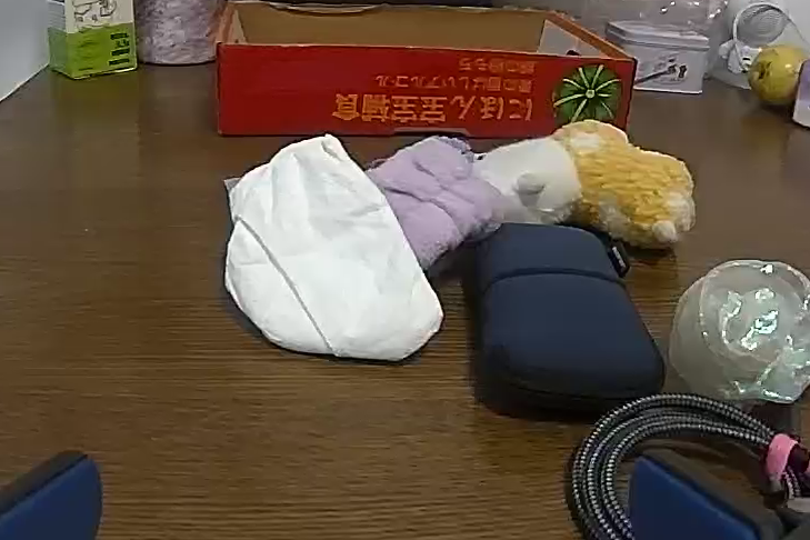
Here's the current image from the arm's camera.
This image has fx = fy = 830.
Turning the photo upside down by flipping it top to bottom, on which side would the navy pouch appear, right or left? -> Right.
The navy pouch would end up on which side, right or left, if the picture were turned through 180°? -> Left.
